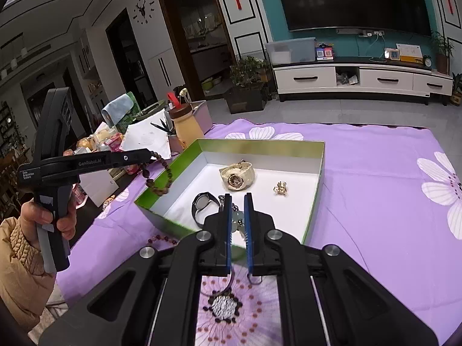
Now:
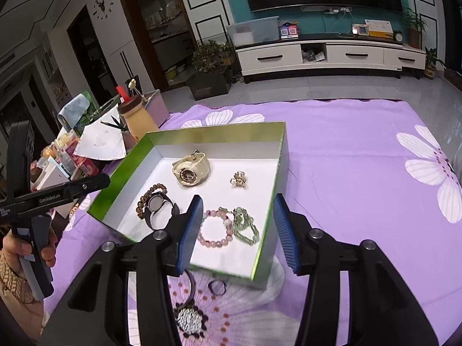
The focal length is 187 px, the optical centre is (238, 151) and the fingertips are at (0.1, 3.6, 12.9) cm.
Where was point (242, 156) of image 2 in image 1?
[283, 169]
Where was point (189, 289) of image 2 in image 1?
[229, 278]
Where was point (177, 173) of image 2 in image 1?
[226, 177]
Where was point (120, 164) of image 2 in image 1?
[171, 164]
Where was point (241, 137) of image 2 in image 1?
[284, 152]
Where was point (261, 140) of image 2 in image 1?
[301, 156]
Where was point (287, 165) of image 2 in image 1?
[323, 180]
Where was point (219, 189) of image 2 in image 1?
[262, 195]
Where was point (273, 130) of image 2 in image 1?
[312, 149]
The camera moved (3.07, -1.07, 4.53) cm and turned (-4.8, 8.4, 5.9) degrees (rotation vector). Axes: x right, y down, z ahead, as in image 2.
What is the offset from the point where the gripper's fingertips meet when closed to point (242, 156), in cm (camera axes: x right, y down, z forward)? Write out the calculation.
Same point in image 1: (283, 169)
Lens distortion: too large to triangulate
Depth ≈ 31.8 cm
Right of the camera = (x − centre x) × depth ÷ focal length = (242 − 238) × 31.8 ÷ 187 = 0.7 cm
Down from the camera = (y − centre y) × depth ÷ focal length = (156 − 151) × 31.8 ÷ 187 = 0.9 cm
From the fingertips = (right, down, depth) − fingertips = (0.7, 0.9, 31.8) − (0.1, 3.6, 12.9) = (0.6, -2.7, 18.9) cm
Would closing now pinch that exact spot? no
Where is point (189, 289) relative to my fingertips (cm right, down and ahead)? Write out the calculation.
Same point in image 1: (229, 278)
Lens distortion: too large to triangulate
Depth ≈ 17.3 cm
Right of the camera ≈ -5.9 cm
Down from the camera ≈ 16.5 cm
From the fingertips = (right, down, depth) − fingertips = (-5.9, 16.5, 17.3) − (0.1, 3.6, 12.9) = (-6.0, 12.9, 4.4) cm
Would closing now pinch that exact spot? no
